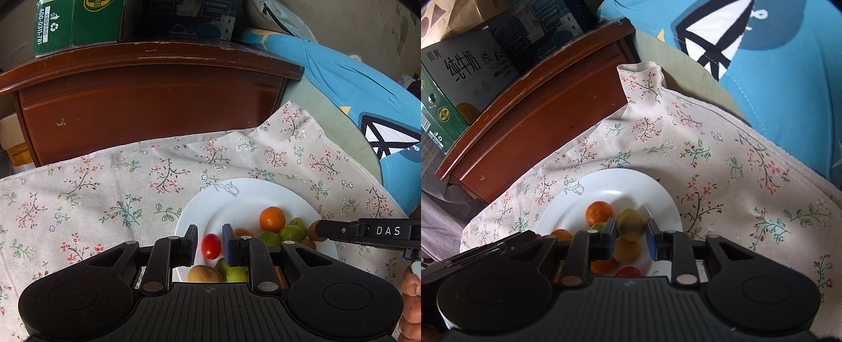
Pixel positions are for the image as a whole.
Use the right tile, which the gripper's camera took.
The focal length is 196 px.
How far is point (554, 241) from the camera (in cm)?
8.5
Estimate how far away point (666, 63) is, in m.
0.204
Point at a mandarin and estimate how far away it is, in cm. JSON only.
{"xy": [599, 213], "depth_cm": 20.9}
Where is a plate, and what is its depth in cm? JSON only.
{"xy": [605, 181], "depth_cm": 25.7}
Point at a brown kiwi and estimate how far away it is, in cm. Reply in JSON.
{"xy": [631, 226], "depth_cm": 18.3}
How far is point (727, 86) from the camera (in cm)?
11.3
